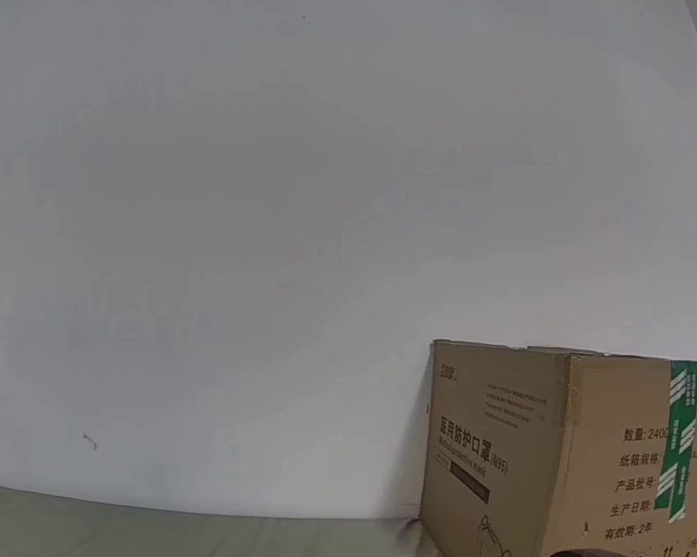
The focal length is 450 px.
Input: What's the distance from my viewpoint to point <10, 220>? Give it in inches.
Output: Approx. 35.3 inches.
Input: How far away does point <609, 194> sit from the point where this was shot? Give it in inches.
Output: Approx. 38.5 inches.
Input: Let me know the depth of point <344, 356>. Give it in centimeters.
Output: Approx. 91.1 centimeters.
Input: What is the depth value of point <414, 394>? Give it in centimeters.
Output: Approx. 91.2 centimeters.
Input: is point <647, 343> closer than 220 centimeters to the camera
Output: Yes.
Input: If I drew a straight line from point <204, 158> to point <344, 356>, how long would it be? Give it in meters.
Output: Approx. 0.524 meters.
